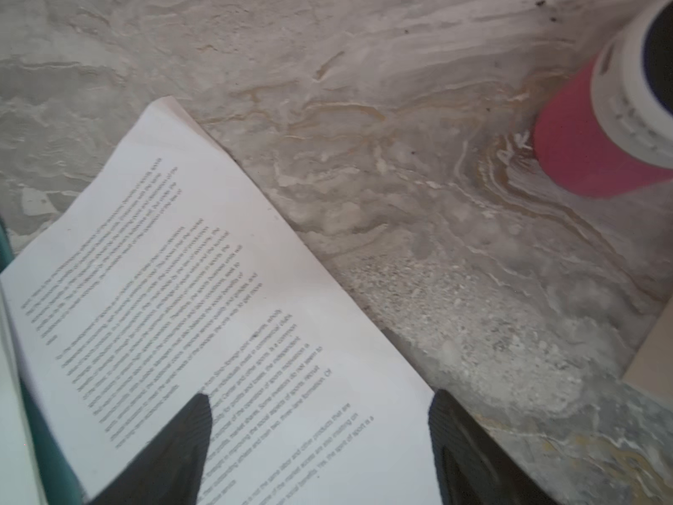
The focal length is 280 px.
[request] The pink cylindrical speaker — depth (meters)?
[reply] 0.101 m
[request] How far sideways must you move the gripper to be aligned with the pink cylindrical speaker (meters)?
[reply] right 0.119 m
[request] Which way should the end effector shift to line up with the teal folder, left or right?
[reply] left
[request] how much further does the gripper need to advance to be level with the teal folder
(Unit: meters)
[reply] 0.042 m
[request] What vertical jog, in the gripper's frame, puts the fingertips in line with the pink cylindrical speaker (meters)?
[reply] up 0.080 m
